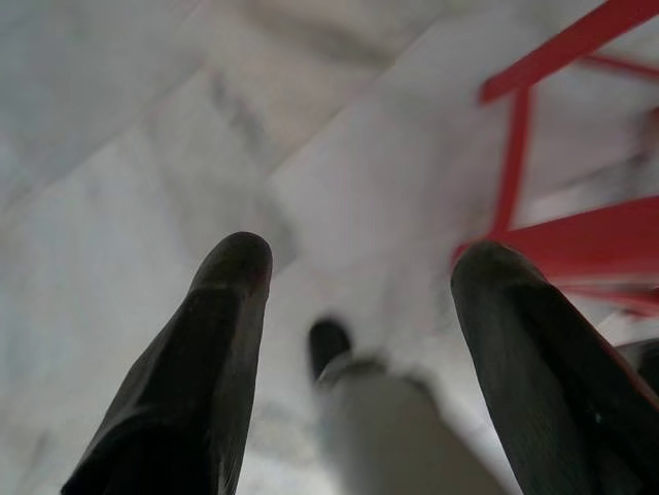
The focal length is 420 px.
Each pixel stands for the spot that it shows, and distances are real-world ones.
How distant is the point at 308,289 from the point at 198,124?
316 mm

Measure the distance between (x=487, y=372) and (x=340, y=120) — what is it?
0.642 metres

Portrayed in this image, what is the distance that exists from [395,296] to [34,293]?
0.563 m

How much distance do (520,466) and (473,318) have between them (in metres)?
0.030

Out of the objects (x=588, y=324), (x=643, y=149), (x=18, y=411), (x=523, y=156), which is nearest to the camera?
(x=588, y=324)

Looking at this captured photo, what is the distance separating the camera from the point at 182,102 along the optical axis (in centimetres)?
67.0

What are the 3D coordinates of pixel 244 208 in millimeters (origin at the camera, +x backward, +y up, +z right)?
(-667, 62, -136)

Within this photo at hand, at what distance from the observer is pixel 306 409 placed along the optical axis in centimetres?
65.6

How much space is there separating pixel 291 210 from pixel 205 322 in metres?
0.609

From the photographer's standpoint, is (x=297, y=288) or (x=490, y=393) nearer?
(x=490, y=393)

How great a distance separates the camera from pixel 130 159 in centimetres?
66.4

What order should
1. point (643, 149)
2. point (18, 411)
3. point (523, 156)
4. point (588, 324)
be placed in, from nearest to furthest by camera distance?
point (588, 324)
point (523, 156)
point (18, 411)
point (643, 149)

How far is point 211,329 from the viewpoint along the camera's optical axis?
6.5cm

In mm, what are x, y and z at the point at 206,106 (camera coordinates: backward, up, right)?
(-671, 226, -199)

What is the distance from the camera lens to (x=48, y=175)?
660mm

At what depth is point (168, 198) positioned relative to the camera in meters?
0.663

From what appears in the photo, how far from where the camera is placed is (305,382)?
0.658 m

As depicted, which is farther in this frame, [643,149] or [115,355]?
[643,149]

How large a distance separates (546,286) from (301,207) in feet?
1.979

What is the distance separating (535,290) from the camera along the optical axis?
0.248 ft

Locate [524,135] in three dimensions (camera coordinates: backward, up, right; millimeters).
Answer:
(-569, 153, 264)

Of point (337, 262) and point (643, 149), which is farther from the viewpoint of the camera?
point (643, 149)

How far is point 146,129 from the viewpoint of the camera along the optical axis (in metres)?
0.667
